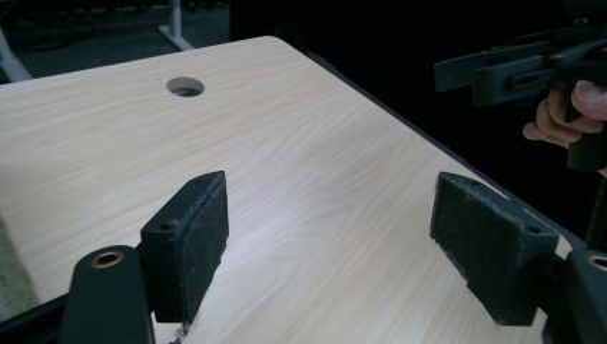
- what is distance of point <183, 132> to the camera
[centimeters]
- about 37.1 centimeters
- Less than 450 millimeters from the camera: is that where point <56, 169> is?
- yes
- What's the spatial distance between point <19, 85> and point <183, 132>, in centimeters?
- about 19.3 centimeters
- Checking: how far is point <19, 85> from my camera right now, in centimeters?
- about 35.6 centimeters
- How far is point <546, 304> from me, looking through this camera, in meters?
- about 0.065 meters
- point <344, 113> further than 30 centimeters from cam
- yes
